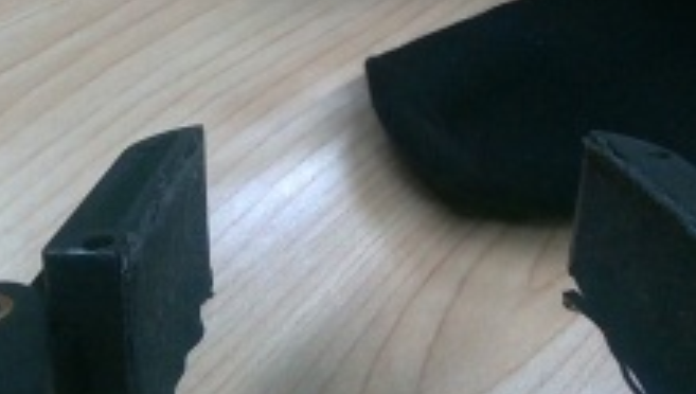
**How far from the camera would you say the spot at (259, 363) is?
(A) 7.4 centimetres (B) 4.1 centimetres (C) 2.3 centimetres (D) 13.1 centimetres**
D

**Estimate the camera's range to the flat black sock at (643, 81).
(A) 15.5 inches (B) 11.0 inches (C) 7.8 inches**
C

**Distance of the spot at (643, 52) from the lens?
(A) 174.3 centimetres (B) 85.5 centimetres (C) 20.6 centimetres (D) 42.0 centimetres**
C

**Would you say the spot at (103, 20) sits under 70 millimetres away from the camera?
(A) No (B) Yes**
A

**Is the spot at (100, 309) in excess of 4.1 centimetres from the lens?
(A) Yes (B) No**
A

